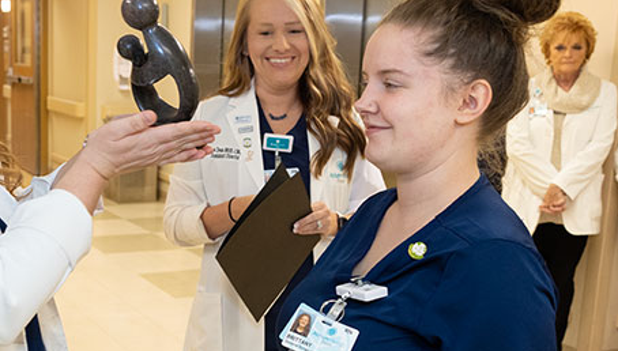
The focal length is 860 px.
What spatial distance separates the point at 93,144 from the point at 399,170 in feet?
1.68

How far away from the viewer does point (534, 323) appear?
49.3 inches

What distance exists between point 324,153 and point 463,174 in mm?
1006

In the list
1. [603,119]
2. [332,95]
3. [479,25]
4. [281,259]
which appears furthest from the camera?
[603,119]

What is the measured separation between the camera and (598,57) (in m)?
4.65

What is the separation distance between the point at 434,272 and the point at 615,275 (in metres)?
3.74

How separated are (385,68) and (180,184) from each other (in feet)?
3.96

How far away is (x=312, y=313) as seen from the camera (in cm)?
141

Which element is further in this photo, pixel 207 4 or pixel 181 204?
pixel 207 4

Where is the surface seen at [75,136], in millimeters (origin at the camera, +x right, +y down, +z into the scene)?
(-2563, -431, 9267)

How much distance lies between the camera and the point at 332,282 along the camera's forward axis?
149 cm

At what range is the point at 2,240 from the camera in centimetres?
118

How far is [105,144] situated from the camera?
1.34 meters

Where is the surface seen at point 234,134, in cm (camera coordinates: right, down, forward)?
(-21, -12, 246)

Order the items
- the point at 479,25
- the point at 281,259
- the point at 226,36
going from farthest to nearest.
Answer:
the point at 226,36 > the point at 281,259 > the point at 479,25

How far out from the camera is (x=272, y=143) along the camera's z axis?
245 centimetres

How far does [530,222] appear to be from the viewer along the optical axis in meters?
4.59

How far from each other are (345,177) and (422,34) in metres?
1.08

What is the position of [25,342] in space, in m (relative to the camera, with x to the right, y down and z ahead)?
(-0.45, 0.27, 1.32)

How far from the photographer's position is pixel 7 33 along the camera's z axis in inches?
427

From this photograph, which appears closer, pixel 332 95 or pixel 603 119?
pixel 332 95

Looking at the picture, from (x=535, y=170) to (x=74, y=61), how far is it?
6.06 m

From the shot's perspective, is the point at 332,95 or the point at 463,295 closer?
the point at 463,295
